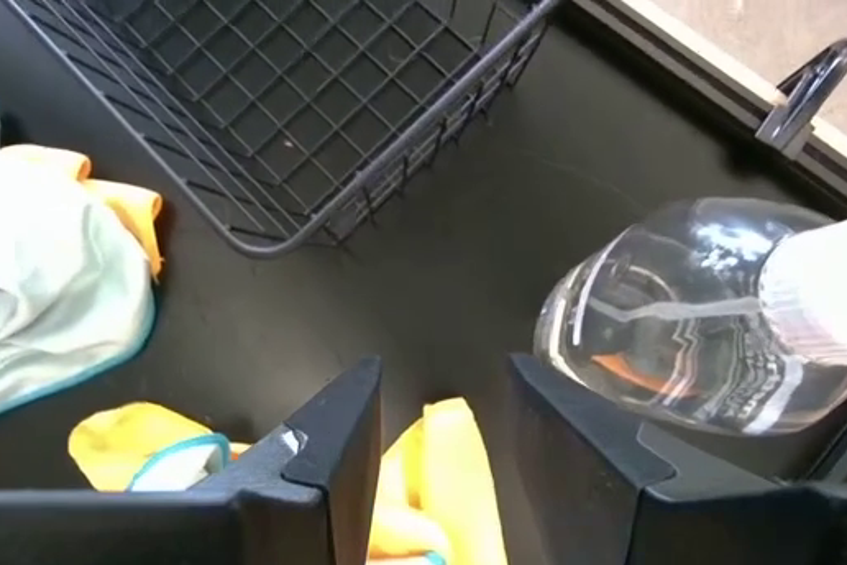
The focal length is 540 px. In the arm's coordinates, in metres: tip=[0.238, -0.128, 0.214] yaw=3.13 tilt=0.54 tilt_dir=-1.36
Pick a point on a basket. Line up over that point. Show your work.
Basket: at (289, 99)
Where the gripper would land: (471, 382)
Error right in the picture ~ -0.118 m
Error up in the picture ~ 0.187 m
Picture right, in the arm's axes = (cos(yaw), sin(yaw)) = (cos(3.13), sin(3.13)) = (-1.000, 0.012)
Picture up, in the arm's axes = (-sin(yaw), cos(yaw)) = (-0.012, -1.000)
Move = error right * picture right + error up * picture up = -0.118 * (-1.000, 0.012) + 0.187 * (-0.012, -1.000) = (0.116, -0.188) m
Goal = tip + move = (0.238, -0.128) + (0.116, -0.188) = (0.354, -0.316) m
Distance to move = sqrt(0.116**2 + (-0.188)**2) = 0.221 m
Lined up before the move (within 0.02 m)? 0.221 >= 0.02, so no
